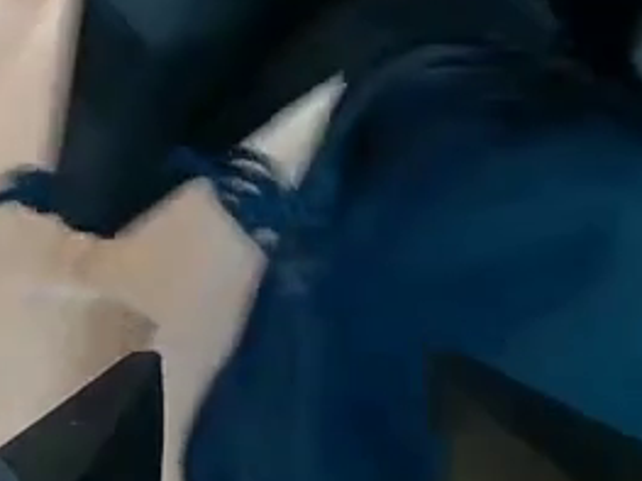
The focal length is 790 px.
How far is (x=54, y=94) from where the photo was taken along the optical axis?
0.262 metres

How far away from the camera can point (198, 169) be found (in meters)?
0.129

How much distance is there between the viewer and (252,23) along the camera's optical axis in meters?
0.113

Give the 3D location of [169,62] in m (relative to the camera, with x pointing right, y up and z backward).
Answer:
(-0.022, 0.025, -0.111)

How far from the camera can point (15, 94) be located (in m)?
0.258

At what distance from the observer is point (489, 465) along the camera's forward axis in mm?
88

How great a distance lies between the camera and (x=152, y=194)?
0.128 m

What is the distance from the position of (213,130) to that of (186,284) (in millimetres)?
145

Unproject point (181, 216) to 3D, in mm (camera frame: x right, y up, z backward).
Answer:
(-48, 8, -269)

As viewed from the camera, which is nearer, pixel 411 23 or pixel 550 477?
pixel 550 477

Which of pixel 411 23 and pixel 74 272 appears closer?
pixel 411 23

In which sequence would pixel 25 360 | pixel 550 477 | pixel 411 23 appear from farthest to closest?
pixel 25 360
pixel 411 23
pixel 550 477

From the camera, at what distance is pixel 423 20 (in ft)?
0.405

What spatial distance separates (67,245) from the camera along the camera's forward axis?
25.3cm

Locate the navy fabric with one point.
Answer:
(350, 396)

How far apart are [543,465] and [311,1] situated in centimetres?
7.2

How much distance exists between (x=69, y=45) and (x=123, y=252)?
144 millimetres
